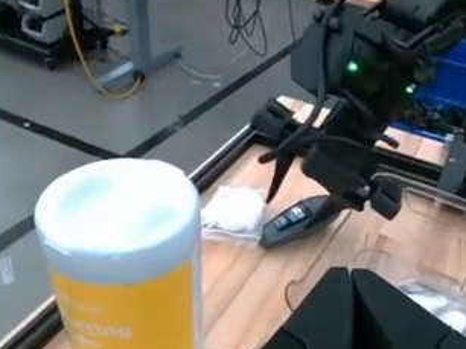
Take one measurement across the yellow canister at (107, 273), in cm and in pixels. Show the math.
True span ≈ 9.5 cm
Edge pixels: (50, 276), (199, 270)
Apparent span = √((199 − 50)² + (276 − 270)²) = 149 px
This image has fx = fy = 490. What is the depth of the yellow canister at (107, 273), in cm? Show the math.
Distance = focal length × true span / apparent span = 490 × 9.5 / 149 = 31.2 cm
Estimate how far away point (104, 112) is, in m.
2.518
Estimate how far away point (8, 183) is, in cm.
198.3
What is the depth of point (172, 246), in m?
0.319
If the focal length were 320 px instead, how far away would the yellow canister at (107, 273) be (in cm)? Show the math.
Distance = focal length × true span / apparent span = 320 × 9.5 / 149 = 20.4 cm
